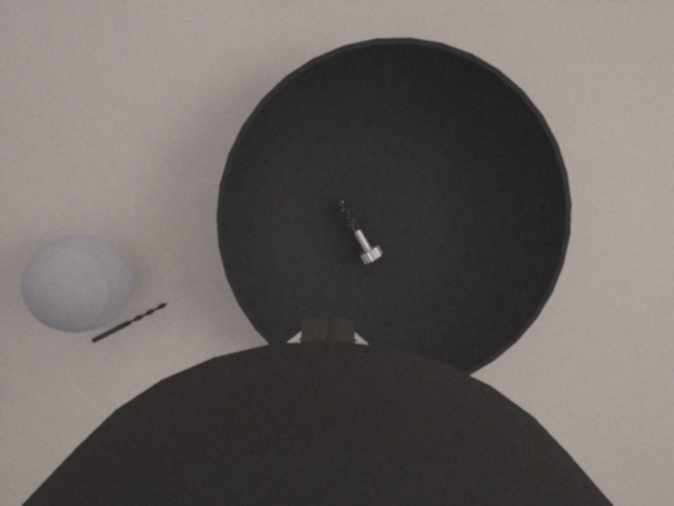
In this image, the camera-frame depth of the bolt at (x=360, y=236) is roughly 274 mm.
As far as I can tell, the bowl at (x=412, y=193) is 281 mm from the camera.
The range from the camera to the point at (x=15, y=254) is 285 mm.
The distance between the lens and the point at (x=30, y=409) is 300 mm.
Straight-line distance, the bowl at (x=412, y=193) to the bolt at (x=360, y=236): 43 mm.
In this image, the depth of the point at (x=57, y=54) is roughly 269 mm.
